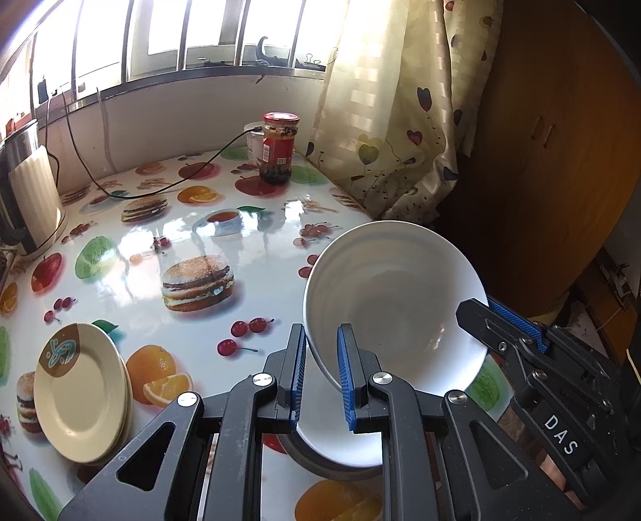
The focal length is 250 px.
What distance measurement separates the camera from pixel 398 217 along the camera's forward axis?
599mm

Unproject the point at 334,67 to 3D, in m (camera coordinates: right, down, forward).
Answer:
(0.037, -0.478, 0.438)

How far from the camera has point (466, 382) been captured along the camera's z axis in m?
0.107

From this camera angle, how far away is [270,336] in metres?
0.250

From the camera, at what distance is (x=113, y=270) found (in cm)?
25.5

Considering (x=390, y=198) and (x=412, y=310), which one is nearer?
(x=412, y=310)

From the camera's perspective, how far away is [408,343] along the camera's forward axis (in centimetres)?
15.7

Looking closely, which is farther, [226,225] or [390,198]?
[390,198]

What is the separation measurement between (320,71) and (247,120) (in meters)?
0.254

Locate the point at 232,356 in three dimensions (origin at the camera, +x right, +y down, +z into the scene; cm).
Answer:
(-8.7, 8.8, 22.6)

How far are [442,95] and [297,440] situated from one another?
61.6 cm

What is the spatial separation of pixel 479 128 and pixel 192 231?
1.002 m

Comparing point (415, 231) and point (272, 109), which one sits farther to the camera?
point (272, 109)

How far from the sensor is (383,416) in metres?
0.065

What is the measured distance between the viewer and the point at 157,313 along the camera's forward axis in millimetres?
235

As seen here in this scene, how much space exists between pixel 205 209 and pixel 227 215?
0.046 metres

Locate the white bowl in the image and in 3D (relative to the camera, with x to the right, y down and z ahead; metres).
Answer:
[395,305], at (0.052, 0.025, 0.161)

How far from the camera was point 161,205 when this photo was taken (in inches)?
14.28
